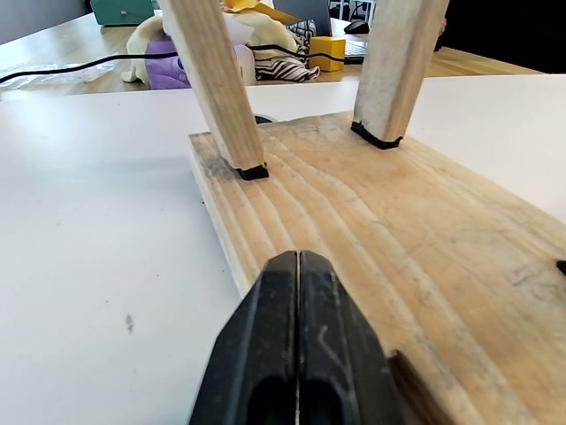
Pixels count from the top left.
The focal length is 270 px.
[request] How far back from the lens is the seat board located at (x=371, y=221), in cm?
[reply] 13.2 cm
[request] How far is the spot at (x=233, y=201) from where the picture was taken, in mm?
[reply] 142 mm
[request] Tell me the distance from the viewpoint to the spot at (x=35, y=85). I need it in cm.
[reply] 35.7 cm
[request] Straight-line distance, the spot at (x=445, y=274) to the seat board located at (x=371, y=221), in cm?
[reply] 4.0 cm
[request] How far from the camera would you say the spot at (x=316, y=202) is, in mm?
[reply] 142 mm
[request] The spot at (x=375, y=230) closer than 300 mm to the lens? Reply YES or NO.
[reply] YES
